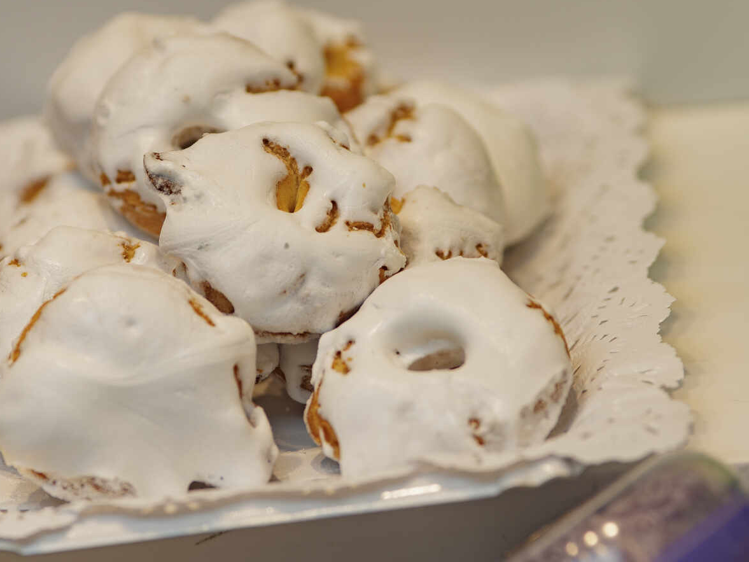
Set the gripper width for the glazed pastry at column 130, row 391: how wide is it, in inches? Roughly is fine.

3 inches

What is the true 3D distance from the glazed pastry at column 130, row 391 to the pile of pastries at column 261, row 262, in inches? Roughly is fine.

2 inches

What's the camera's distance to the pile of pastries at column 261, row 262, in inches? Roughly is fine.

14 inches

